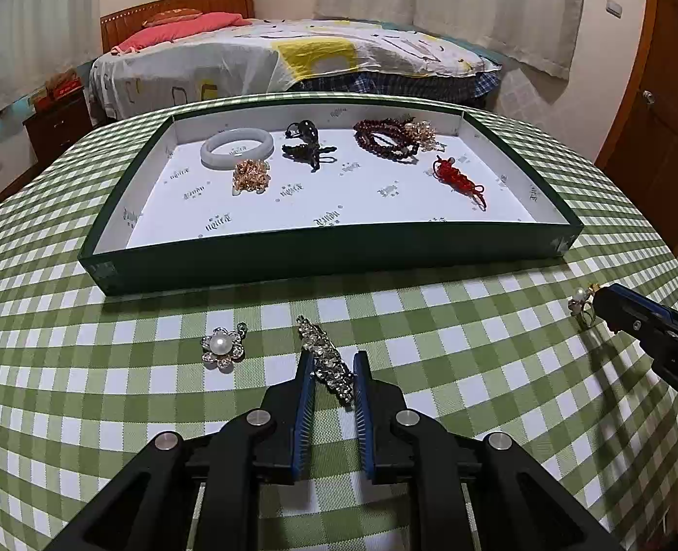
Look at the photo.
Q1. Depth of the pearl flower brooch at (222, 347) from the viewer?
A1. 12.6 cm

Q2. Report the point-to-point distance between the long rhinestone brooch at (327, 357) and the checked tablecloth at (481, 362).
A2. 7.7 cm

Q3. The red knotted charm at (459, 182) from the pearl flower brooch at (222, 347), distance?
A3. 21.4 cm

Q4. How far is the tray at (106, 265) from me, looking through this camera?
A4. 12.2 cm

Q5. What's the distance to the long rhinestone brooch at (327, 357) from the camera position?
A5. 12.9 cm

